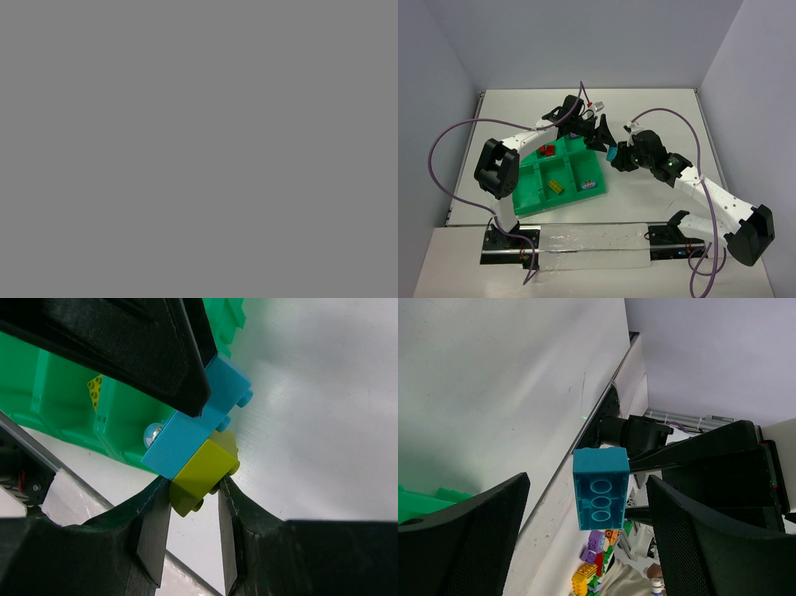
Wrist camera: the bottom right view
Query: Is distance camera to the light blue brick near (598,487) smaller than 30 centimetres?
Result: Yep.
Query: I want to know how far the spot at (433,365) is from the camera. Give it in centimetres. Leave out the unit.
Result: 21.7
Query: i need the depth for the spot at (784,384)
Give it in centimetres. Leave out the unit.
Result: 59.1
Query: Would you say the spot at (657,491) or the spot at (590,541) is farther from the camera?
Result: spot at (590,541)
